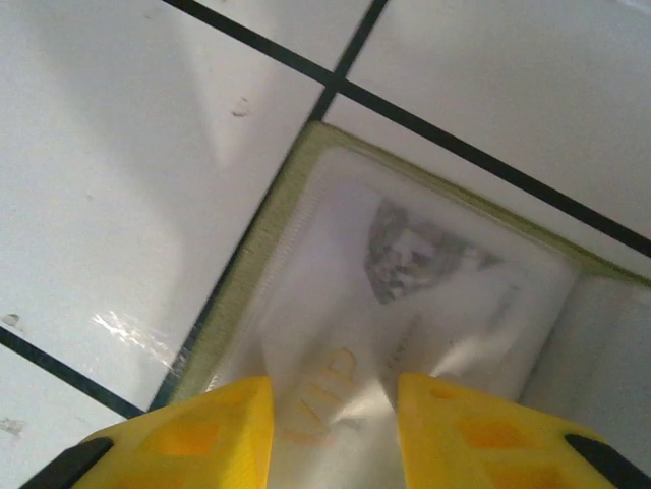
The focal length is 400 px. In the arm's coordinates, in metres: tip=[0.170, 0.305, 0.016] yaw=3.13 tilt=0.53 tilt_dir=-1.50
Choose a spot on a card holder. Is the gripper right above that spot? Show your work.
Card holder: pixel (259, 234)
Where the gripper would land: (334, 395)
Offset right in the image ≈ -0.017 m
Offset up in the image ≈ 0.039 m
Image right, in the arm's axes = (cos(yaw), sin(yaw)) = (cos(3.13), sin(3.13)) = (-1.000, 0.012)
Image up, in the arm's axes = (-sin(yaw), cos(yaw)) = (-0.012, -1.000)
Move = offset right · image right + offset up · image up = -0.017 · (-1.000, 0.012) + 0.039 · (-0.012, -1.000) = (0.017, -0.039) m
Target = tip + move = (0.170, 0.305) + (0.017, -0.039) = (0.187, 0.266) m
Length of the move = √(0.017² + (-0.039)²) = 0.043 m
Lined up (within 0.02 m)? 0.043 ≥ 0.02, so no
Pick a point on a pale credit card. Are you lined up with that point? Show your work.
Pale credit card: pixel (408, 295)
Where the gripper would land: (334, 395)
Offset right in the image ≈ 0.018 m
Offset up in the image ≈ 0.023 m
Image right, in the arm's axes = (cos(yaw), sin(yaw)) = (cos(3.13), sin(3.13)) = (-1.000, 0.012)
Image up, in the arm's axes = (-sin(yaw), cos(yaw)) = (-0.012, -1.000)
Move = offset right · image right + offset up · image up = 0.018 · (-1.000, 0.012) + 0.023 · (-0.012, -1.000) = (-0.018, -0.023) m
Target = tip + move = (0.170, 0.305) + (-0.018, -0.023) = (0.152, 0.282) m
Length of the move = √((-0.018)² + (-0.023)²) = 0.029 m
Lined up (within 0.02 m)? 0.029 ≥ 0.02, so no
